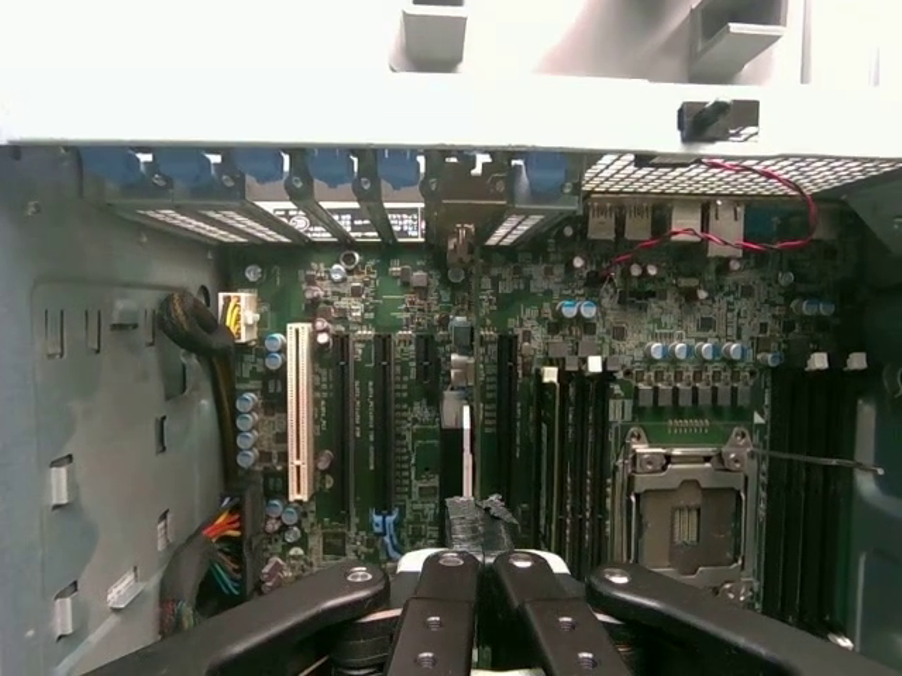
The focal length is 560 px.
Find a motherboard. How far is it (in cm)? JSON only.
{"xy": [574, 373], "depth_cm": 27.0}
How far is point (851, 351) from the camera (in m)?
0.28
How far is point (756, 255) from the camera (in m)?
0.28
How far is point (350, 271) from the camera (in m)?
0.28
